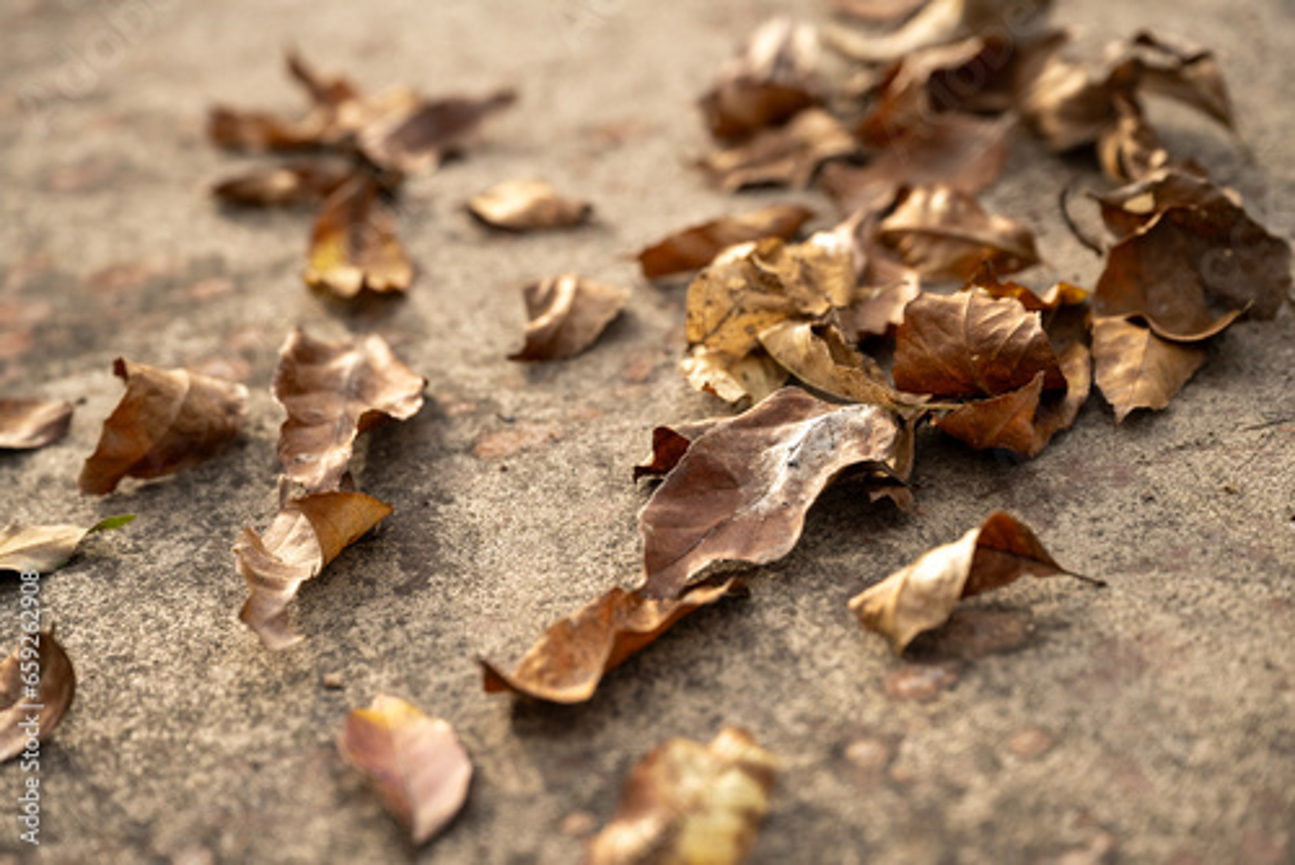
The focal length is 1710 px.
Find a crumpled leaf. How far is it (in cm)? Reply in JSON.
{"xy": [599, 640], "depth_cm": 35.7}
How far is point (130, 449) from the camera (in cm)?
42.6
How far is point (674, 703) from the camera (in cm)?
34.9
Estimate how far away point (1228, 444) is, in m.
0.40
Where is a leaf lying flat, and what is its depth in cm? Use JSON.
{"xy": [757, 483], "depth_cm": 37.8}
